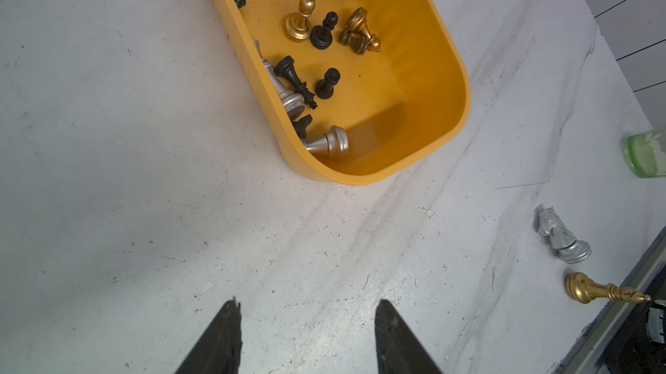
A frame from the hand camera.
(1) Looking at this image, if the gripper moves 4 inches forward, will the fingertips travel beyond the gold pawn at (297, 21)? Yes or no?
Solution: no
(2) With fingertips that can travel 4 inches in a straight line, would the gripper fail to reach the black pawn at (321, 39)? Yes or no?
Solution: yes
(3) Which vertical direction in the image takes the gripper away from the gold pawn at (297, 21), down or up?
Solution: down
